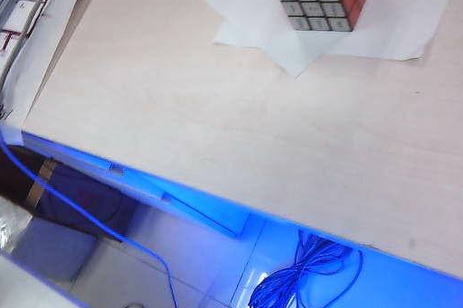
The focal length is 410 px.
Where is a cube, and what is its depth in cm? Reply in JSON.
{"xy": [310, 13], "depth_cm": 35.9}
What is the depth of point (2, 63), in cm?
64.4
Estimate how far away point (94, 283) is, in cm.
152.9
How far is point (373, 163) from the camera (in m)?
0.316
